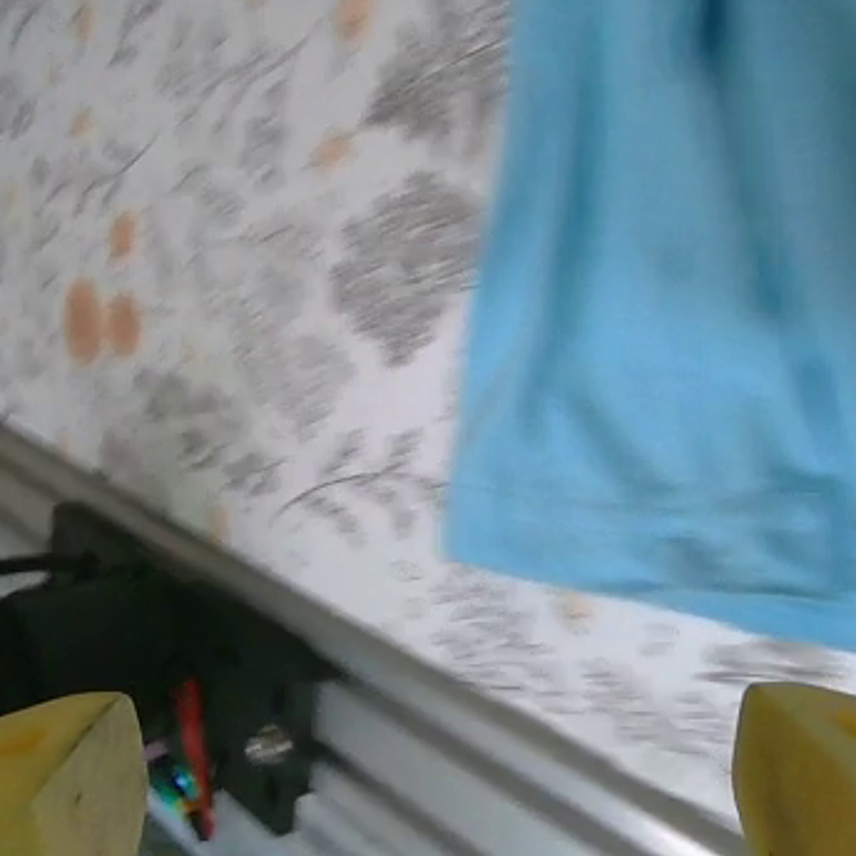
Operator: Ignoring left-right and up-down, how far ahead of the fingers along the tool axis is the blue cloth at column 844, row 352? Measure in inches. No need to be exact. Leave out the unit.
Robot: 4
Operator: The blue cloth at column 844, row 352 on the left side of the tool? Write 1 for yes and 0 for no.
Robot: 0
